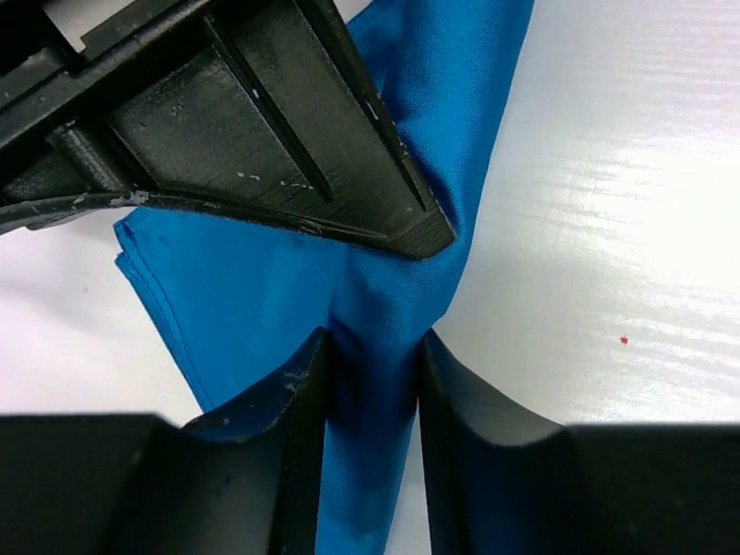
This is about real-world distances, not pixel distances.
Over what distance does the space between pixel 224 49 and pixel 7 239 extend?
21.5 cm

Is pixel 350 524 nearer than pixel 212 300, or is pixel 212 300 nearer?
pixel 350 524

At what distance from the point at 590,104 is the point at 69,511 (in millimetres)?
149

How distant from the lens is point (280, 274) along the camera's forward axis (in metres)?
0.174

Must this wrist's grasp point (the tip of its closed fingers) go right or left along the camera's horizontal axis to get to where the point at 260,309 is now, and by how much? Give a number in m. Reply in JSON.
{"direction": "left", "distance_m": 0.044}

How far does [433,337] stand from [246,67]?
86mm

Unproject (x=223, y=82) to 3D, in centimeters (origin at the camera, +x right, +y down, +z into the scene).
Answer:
(-3.4, -4.3, 9.9)

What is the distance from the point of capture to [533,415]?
0.082 meters

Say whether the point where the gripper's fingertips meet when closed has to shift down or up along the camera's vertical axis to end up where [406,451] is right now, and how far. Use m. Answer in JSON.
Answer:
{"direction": "down", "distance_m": 0.038}

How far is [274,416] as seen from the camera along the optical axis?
0.080 metres

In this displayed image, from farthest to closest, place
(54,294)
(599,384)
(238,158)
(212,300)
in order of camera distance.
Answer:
(54,294), (212,300), (599,384), (238,158)

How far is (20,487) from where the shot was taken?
0.032m

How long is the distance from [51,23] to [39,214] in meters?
0.039

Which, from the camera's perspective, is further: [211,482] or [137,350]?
[137,350]

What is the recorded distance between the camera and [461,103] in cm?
12.2

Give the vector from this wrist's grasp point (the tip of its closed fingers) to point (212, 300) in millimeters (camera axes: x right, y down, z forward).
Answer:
(-66, -10, 38)

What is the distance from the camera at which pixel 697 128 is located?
0.124 metres

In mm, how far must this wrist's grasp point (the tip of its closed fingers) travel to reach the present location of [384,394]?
21

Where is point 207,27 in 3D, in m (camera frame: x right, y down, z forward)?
(-0.034, -0.051, 0.091)

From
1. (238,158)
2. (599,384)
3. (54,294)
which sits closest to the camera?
(238,158)

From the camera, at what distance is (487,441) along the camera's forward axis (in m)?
0.061

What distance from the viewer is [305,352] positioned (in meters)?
0.122

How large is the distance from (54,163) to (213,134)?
0.034 metres

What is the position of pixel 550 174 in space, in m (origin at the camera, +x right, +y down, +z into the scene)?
(0.053, -0.032, 0.138)

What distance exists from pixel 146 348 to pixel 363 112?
153 mm

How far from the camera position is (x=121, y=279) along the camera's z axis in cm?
20.5

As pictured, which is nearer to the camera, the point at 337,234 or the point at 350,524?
the point at 337,234
